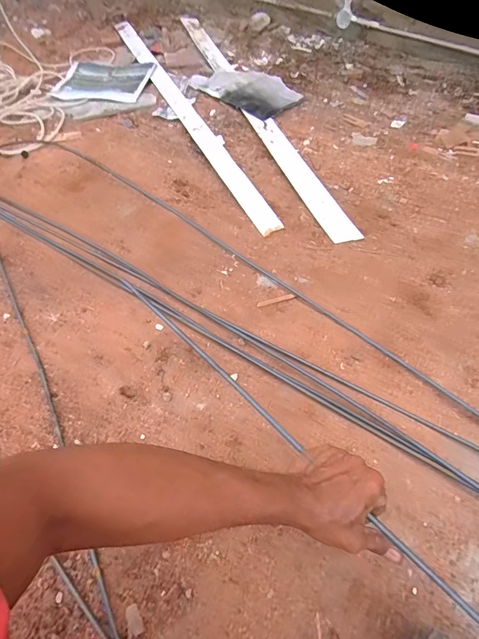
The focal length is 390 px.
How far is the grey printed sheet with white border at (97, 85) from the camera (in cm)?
149.0
